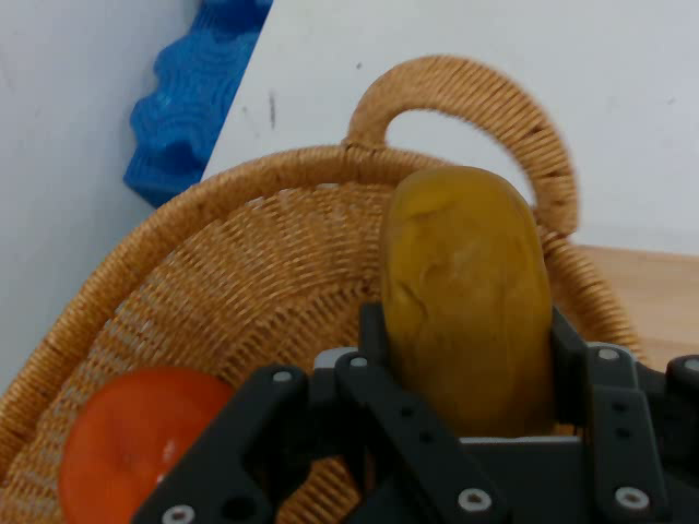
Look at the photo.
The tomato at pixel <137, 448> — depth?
11 inches
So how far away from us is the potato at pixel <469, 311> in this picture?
6 inches
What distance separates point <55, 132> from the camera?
19 inches
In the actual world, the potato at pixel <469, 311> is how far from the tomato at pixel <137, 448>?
7 inches
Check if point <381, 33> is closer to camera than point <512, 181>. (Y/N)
N
